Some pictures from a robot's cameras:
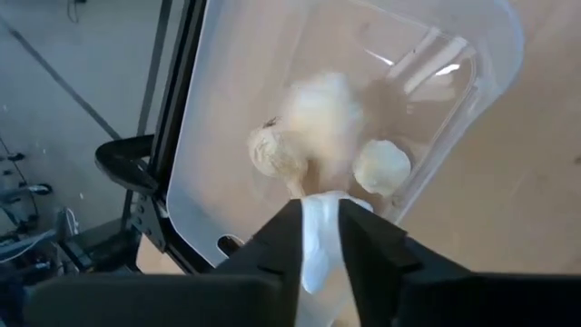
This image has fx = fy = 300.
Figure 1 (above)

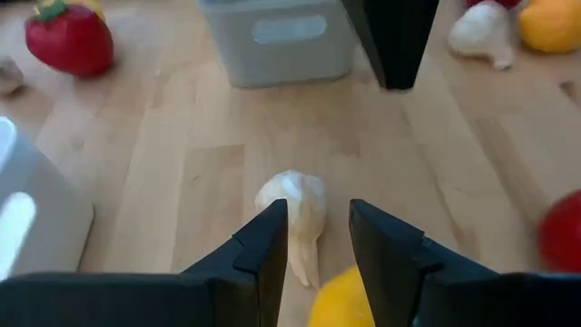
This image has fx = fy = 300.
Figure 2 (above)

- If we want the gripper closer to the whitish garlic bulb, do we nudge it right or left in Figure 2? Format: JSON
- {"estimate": "right"}
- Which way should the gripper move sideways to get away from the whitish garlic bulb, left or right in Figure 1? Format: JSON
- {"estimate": "left"}
